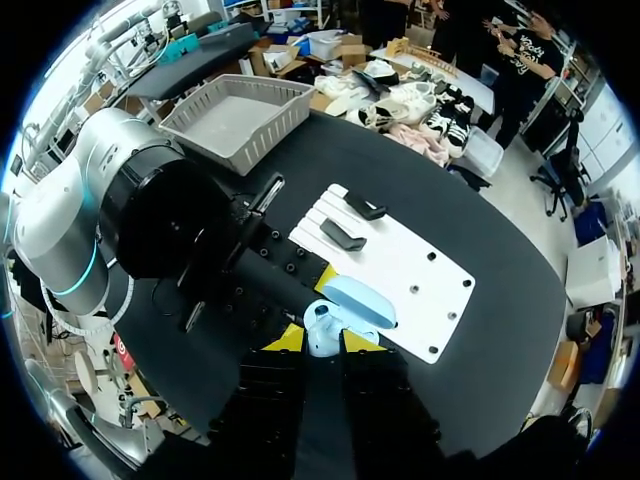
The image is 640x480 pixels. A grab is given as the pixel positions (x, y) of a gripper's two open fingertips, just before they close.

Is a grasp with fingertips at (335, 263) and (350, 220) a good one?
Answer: Yes

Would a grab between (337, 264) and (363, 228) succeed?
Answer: Yes

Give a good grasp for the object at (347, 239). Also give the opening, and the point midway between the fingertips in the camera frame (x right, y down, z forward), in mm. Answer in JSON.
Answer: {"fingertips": [[332, 251], [348, 229]], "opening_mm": 42, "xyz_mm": [24, -16, 308]}

